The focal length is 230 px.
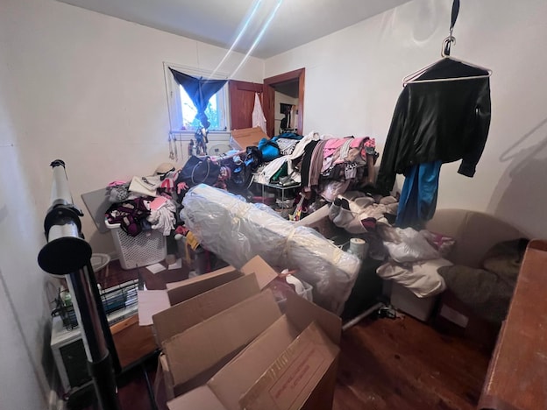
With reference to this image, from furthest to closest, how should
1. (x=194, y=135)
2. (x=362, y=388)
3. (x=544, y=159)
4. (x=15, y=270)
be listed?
(x=194, y=135), (x=544, y=159), (x=362, y=388), (x=15, y=270)

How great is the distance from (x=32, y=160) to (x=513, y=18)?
398cm

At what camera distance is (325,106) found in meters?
2.84

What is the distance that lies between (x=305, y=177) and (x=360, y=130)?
876mm

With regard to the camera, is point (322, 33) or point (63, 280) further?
point (322, 33)

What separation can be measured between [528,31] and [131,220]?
337 centimetres

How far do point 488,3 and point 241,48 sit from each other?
8.63 ft

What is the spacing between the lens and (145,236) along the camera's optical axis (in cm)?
236

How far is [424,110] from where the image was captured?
151 cm

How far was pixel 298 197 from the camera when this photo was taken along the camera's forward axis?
255cm

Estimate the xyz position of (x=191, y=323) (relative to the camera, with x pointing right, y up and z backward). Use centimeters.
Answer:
(-34, -49, -94)

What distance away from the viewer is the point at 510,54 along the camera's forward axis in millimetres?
1565

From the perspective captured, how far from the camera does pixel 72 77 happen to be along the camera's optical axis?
2.23 m

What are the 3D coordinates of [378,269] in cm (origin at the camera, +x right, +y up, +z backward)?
(77, -48, -169)

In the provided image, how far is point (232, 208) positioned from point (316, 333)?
0.98 meters

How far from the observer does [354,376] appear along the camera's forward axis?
131 centimetres

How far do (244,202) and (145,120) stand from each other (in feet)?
6.42

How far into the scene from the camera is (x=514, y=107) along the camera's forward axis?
1.59 m

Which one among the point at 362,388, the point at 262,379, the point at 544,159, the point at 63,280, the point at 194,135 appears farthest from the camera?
the point at 194,135

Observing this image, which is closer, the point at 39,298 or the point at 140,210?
the point at 39,298

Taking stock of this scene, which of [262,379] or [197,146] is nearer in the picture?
[262,379]

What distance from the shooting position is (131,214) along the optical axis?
7.31 ft

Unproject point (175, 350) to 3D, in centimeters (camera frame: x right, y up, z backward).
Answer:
(-34, -51, -80)
